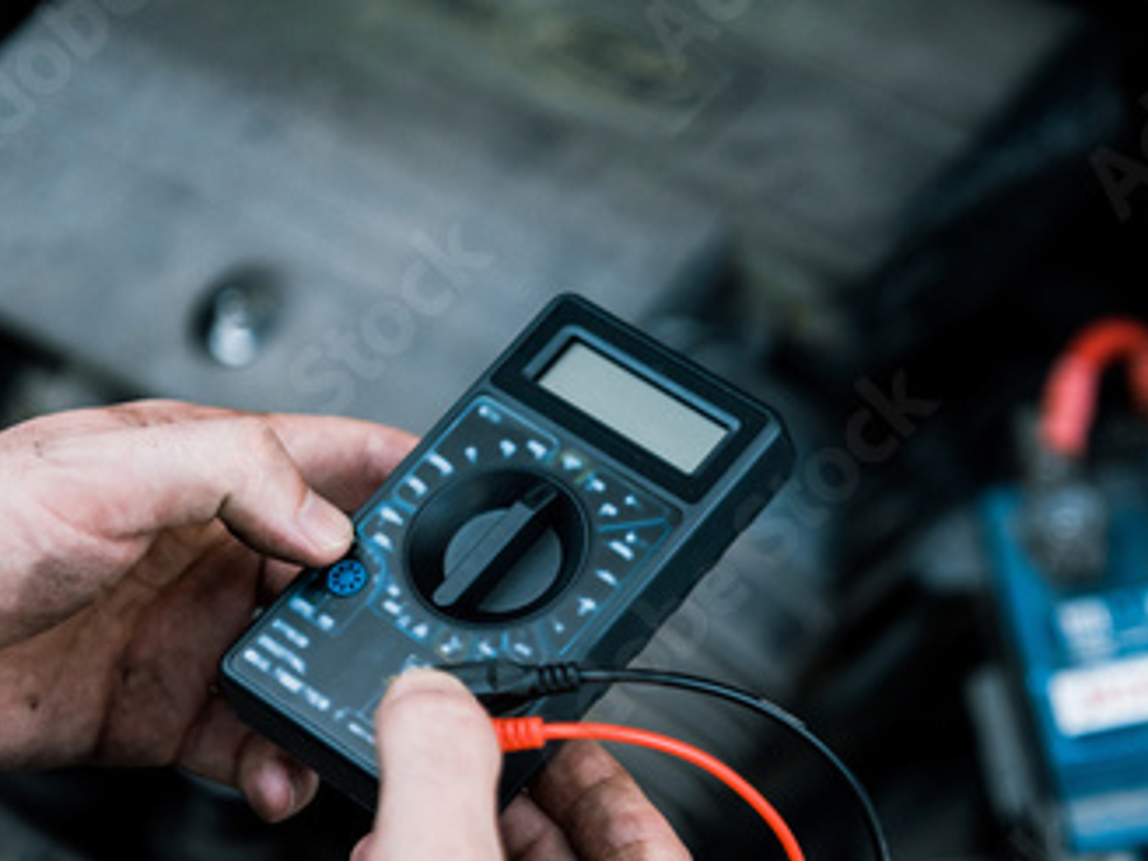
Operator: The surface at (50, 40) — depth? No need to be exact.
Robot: approx. 31 inches
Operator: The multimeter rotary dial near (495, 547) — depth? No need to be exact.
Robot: approx. 23 inches
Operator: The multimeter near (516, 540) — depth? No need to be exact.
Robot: approx. 23 inches
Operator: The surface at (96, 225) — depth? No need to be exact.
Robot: approx. 30 inches
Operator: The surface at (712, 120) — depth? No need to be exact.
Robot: approx. 31 inches
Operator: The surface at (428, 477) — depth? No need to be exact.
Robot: approx. 24 inches
